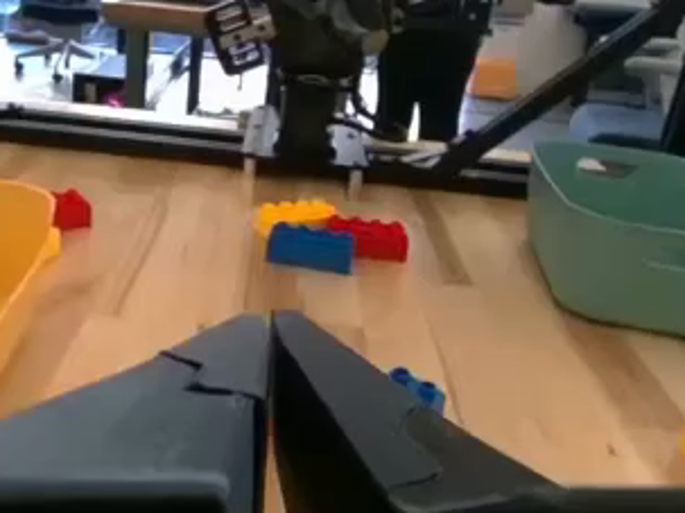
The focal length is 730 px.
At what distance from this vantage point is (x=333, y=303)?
515mm

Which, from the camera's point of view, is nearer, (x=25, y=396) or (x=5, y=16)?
(x=25, y=396)

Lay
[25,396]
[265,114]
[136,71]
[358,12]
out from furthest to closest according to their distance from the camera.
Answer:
[136,71]
[265,114]
[358,12]
[25,396]

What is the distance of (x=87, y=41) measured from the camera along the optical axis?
3.559m

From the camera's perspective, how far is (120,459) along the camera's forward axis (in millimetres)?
58

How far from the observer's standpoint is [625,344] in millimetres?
532

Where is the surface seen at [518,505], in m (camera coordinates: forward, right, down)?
(0.042, 0.009, 0.013)

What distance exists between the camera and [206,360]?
86 mm

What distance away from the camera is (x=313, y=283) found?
53.5cm

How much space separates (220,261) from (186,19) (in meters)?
1.516

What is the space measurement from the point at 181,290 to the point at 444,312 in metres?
0.181

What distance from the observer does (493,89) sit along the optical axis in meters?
5.089

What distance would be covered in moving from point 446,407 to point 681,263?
0.660ft

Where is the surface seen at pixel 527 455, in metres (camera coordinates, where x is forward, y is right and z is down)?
(0.400, 0.090, 0.100)

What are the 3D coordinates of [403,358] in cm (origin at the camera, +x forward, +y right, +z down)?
(46.6, 3.4, 6.1)

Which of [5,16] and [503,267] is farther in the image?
[5,16]

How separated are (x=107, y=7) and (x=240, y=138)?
130.4 centimetres

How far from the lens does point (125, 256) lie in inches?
20.75

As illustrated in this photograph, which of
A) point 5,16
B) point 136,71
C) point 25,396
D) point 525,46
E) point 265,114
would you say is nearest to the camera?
point 25,396

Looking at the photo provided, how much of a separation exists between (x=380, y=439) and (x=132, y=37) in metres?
2.029

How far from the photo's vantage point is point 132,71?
1.961m

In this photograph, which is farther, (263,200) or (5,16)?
(5,16)

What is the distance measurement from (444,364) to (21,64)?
4173 mm
